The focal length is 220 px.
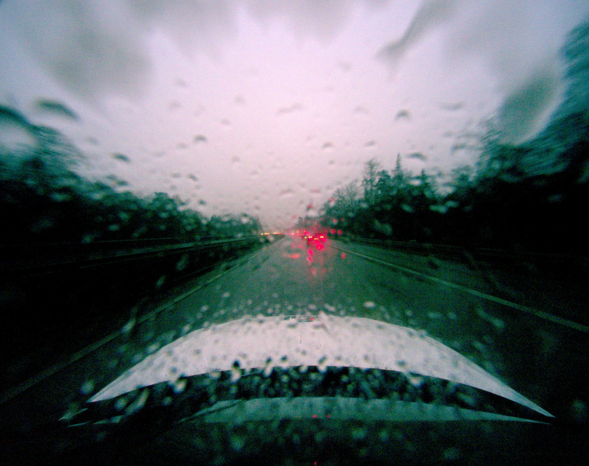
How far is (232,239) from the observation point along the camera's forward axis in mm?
17784

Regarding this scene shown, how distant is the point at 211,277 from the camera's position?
294 inches

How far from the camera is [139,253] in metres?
7.07

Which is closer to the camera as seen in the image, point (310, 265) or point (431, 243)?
point (310, 265)

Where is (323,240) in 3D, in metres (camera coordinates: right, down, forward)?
(2.63, 0.97, 23.53)

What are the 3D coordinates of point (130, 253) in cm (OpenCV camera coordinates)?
(-544, 69, 712)

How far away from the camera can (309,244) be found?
23.5m

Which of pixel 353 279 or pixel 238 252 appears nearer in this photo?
pixel 353 279

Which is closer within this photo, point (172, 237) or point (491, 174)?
point (172, 237)

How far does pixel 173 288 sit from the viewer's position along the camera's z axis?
6.28m

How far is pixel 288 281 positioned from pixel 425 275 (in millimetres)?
4869

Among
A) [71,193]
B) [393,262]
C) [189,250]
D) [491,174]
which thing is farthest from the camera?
[71,193]

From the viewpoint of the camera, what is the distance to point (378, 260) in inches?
470

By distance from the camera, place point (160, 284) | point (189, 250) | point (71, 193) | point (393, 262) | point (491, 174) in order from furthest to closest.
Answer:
point (71, 193) → point (491, 174) → point (393, 262) → point (189, 250) → point (160, 284)

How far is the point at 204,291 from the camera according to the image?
19.0 feet

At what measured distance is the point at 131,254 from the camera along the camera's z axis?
7209mm

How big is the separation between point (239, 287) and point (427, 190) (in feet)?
192

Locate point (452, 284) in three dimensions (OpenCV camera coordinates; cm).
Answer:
(446, 152, 639)

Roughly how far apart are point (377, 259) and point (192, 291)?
9.54m

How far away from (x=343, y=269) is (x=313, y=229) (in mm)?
14732

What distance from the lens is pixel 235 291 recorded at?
19.3 ft

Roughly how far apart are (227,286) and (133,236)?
1729 inches

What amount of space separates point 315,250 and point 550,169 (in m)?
19.0
